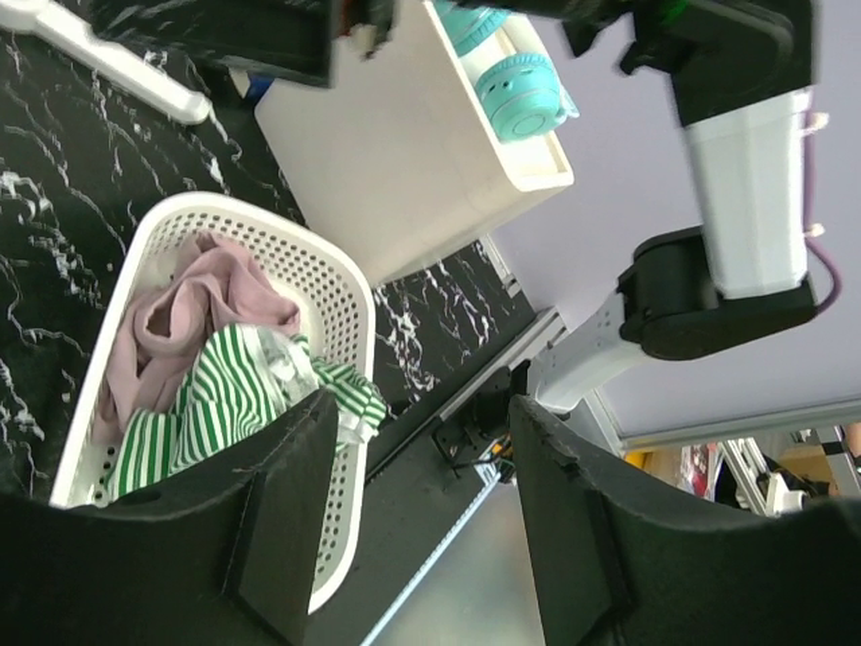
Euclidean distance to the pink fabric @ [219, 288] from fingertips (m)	0.383
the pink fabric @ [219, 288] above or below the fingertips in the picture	above
